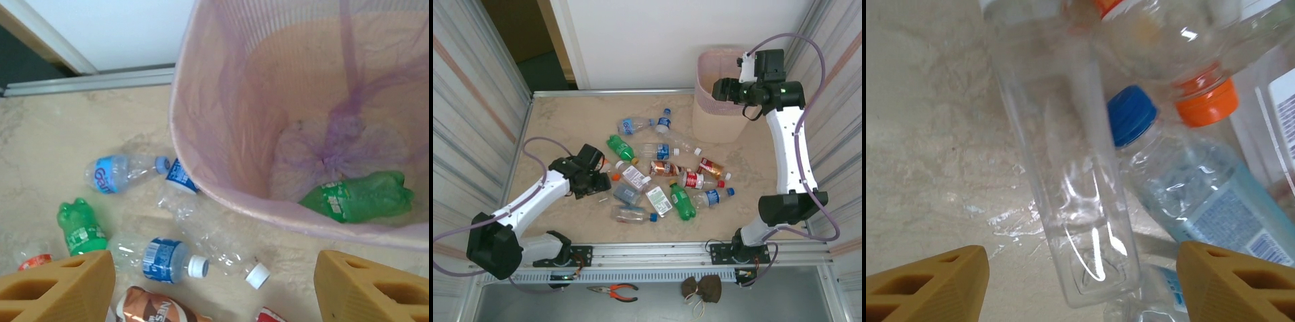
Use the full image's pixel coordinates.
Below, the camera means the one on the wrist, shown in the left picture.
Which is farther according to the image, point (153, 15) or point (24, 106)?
point (24, 106)

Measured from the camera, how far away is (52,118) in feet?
2.23

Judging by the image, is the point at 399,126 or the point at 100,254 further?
the point at 399,126

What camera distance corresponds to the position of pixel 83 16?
0.59 m

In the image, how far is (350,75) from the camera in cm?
36.8

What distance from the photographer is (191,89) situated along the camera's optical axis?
207 millimetres

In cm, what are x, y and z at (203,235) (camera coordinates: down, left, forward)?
(10.9, 1.6, 41.0)

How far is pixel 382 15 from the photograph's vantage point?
0.28 m

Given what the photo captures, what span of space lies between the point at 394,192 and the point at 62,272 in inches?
15.04

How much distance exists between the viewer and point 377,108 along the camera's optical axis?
414mm

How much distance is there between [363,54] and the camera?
331 mm

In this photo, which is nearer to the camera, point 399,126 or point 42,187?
point 399,126

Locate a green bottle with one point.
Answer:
[357,198]

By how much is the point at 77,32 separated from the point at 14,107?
0.935 feet

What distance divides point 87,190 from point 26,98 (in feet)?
1.20

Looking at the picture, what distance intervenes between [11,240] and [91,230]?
24.5cm

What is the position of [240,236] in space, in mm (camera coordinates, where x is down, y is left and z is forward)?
(115, -40, 429)

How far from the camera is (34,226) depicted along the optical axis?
1.900ft
